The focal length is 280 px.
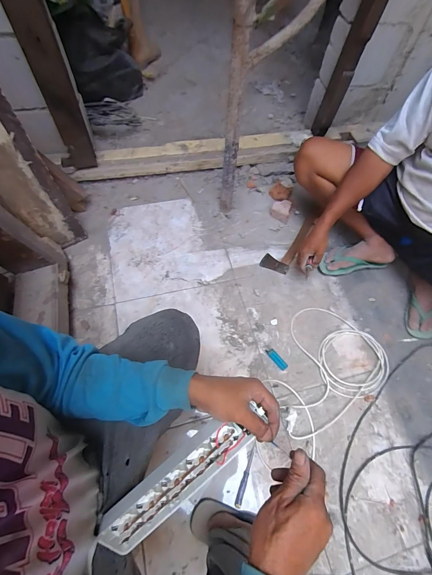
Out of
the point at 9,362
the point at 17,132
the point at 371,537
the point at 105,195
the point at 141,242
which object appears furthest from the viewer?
the point at 105,195

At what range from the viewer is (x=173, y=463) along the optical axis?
0.377 meters

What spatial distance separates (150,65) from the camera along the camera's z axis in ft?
4.928

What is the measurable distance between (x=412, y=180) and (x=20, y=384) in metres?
0.953

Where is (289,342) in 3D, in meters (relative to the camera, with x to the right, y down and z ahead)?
(0.226, 0.171, 0.853)

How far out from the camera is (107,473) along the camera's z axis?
40.9 cm

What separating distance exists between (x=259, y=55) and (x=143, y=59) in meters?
1.206

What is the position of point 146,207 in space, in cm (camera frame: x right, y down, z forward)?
(-26.5, -30.4, 109.9)

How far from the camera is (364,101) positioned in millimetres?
1242

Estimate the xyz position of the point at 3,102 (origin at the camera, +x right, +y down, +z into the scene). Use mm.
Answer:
(-490, -424, 683)

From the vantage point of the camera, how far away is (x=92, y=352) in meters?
0.432

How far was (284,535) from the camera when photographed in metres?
0.269

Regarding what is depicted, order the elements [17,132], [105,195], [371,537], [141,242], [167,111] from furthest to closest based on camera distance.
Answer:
[167,111], [105,195], [141,242], [17,132], [371,537]

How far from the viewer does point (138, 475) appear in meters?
0.433

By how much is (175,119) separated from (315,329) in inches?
46.07

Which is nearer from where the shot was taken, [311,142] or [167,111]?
[311,142]

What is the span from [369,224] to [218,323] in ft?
1.860

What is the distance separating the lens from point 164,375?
39.3cm

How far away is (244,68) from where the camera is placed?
68.3 cm

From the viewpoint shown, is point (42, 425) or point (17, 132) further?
point (17, 132)

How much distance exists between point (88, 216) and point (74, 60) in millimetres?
733

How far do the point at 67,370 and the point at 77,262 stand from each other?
0.652 m

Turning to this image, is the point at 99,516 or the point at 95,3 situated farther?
the point at 95,3
